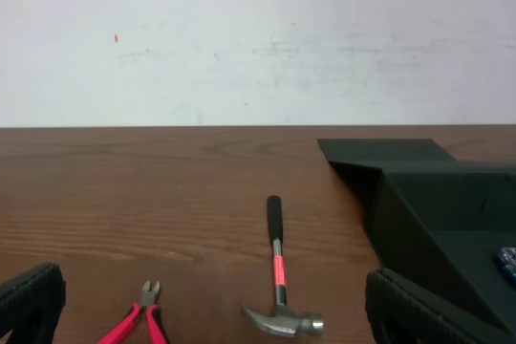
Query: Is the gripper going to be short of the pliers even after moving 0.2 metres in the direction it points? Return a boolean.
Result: false
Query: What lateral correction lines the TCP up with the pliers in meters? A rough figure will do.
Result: left 0.05
